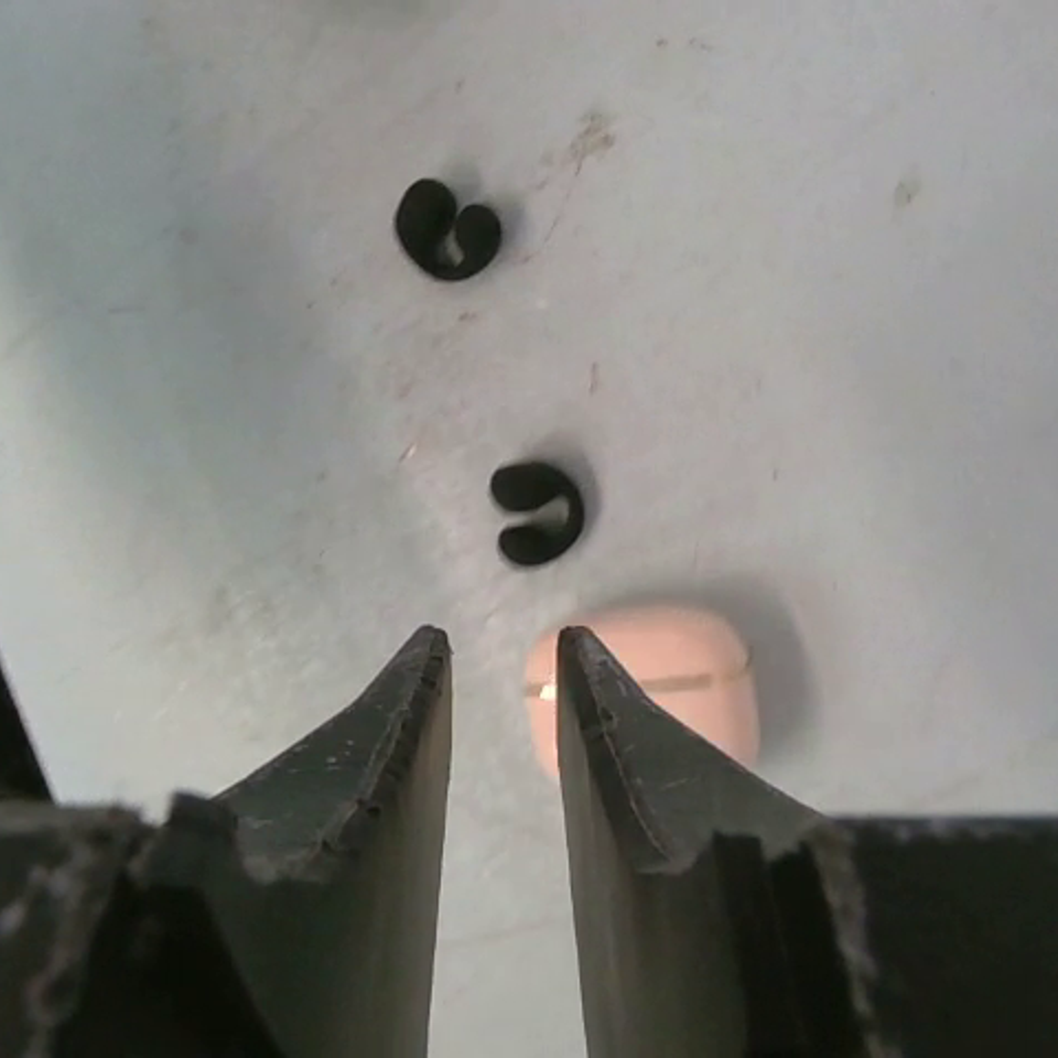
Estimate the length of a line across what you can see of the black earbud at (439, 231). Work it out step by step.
True span ≈ 2.6 cm
Endpoints: (397, 209), (492, 259)
Apparent span = √((492 − 397)² + (259 − 209)²) = 107 px
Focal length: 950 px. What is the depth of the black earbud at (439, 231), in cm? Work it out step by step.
Depth = focal length × true span ÷ apparent span = 950 × 2.6 ÷ 107 = 23.1 cm
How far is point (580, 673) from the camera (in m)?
0.120
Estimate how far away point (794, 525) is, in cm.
21.3
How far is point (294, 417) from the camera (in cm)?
26.8
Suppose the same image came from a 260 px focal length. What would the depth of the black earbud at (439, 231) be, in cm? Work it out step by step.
Depth = focal length × true span ÷ apparent span = 260 × 2.6 ÷ 107 = 6.3 cm
